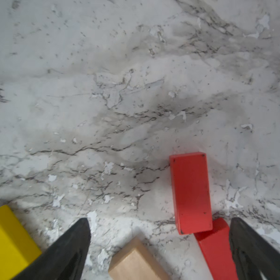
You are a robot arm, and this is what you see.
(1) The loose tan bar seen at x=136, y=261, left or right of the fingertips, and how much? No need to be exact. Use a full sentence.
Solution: The sideways correction needed to align the end effector with the loose tan bar seen at x=136, y=261 is 16 millimetres to the left.
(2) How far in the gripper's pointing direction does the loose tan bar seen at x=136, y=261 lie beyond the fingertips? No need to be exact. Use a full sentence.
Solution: Projected onto the approach axis, the distance from the fingertips to the loose tan bar seen at x=136, y=261 comes to 9 millimetres.
